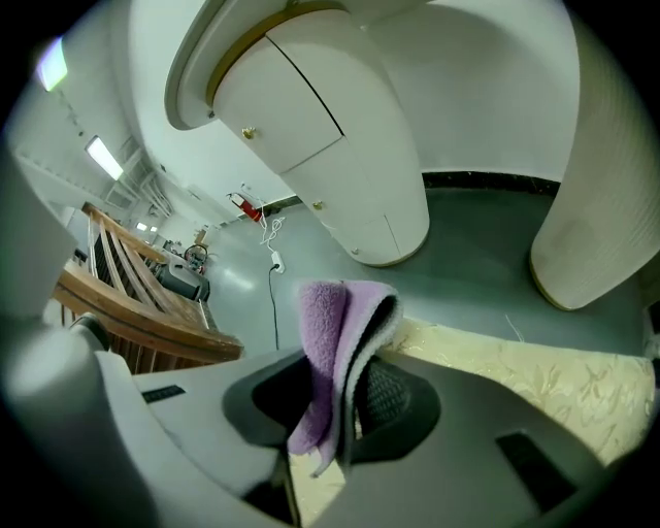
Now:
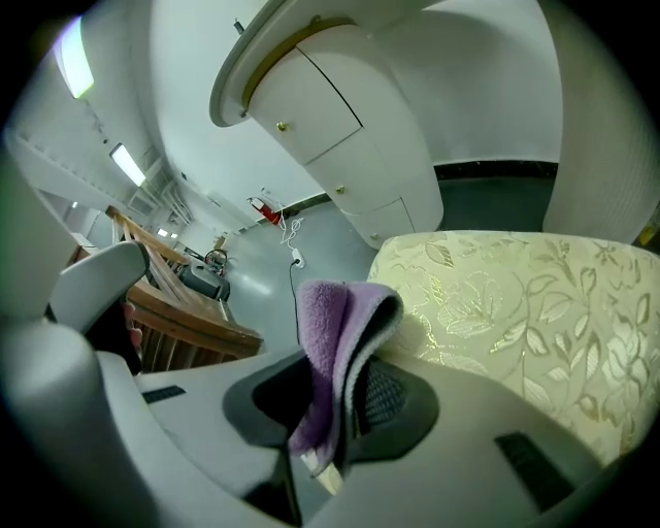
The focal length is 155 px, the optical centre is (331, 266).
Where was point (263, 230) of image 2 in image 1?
[244, 225]
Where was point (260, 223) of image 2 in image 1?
[241, 218]
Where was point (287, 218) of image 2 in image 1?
[268, 215]
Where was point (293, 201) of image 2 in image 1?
[274, 199]
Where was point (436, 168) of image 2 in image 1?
[425, 175]
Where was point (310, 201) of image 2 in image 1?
[292, 200]
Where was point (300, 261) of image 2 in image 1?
[280, 266]
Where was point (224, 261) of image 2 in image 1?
[204, 257]
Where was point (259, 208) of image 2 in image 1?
[239, 205]
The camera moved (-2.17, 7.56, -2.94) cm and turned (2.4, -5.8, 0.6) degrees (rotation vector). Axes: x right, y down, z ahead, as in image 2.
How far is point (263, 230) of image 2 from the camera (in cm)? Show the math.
Same point in image 1: (244, 225)
Lens distortion: too large to triangulate
Estimated depth ≈ 228.2 cm
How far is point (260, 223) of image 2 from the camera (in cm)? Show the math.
Same point in image 1: (241, 218)
Lens distortion: too large to triangulate
Estimated depth ≈ 264.7 cm
